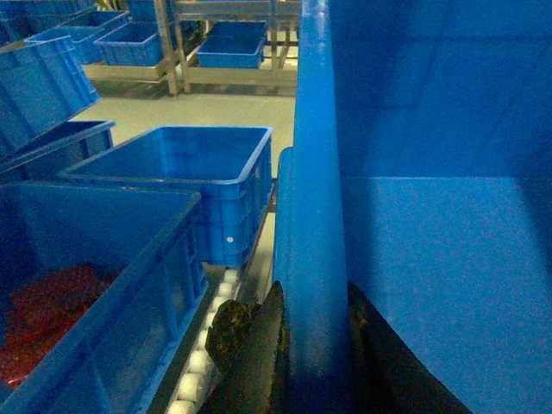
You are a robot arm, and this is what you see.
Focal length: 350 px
Operator: Which one is closer up, the point at (444, 133) or the point at (300, 385)?
Robot: point at (300, 385)
Operator: Measured from the camera, is the point at (370, 350) farther than the point at (487, 297)? Return a boolean.
Robot: False
Operator: Which is at a greater distance from the camera, the point at (312, 53) or the point at (539, 385)?
Robot: point at (539, 385)
Operator: From where this photo was taken, how far away is the point at (494, 109)? (in millimetres) Just the number.
Robot: 251
Operator: Report the point-to-point distance between the point at (444, 133) and the point at (312, 53). (in millimetres) Just the number.
Robot: 164
Operator: Between the point at (300, 385) and the point at (370, 350), what's the distance? (in millimetres) Just the number.
Robot: 17
